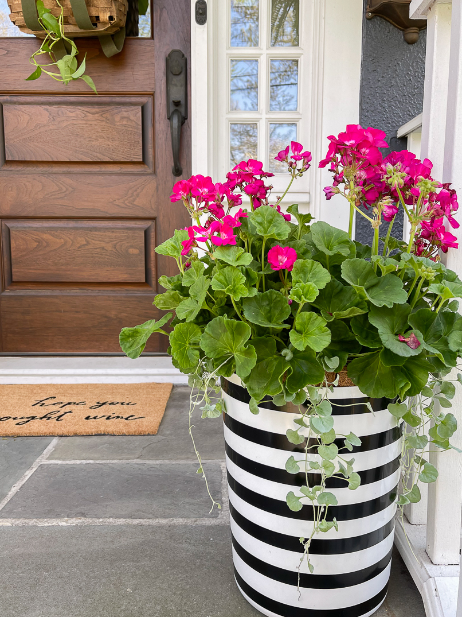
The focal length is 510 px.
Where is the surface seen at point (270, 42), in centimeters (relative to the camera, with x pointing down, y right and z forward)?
(-100, 15, 192)

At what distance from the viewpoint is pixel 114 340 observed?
208cm

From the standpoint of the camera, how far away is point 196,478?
1233mm

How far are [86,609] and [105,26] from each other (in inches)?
67.4

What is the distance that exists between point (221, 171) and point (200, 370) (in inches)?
53.8

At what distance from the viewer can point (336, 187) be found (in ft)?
2.37

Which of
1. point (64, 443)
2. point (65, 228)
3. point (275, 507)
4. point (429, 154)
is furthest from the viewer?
point (65, 228)

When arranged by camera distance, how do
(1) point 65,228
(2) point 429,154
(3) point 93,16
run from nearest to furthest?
(2) point 429,154 → (3) point 93,16 → (1) point 65,228

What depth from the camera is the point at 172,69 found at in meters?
1.93

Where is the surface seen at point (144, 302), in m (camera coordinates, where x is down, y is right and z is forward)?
(-0.03, -0.35, 2.07)

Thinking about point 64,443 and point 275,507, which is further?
point 64,443

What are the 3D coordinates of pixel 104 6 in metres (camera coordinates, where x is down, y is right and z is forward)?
(-1.00, -0.42, 1.70)

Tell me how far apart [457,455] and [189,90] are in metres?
1.64

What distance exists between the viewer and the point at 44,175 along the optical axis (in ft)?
6.61

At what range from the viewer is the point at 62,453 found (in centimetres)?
138

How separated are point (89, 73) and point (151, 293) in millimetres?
866

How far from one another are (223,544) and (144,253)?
131 centimetres

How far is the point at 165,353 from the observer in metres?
2.10

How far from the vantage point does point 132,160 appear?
201 centimetres

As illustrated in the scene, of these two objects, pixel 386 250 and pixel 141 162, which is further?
pixel 141 162

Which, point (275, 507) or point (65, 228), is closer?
point (275, 507)

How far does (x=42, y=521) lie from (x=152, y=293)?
1143 mm

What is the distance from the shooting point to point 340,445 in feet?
2.30
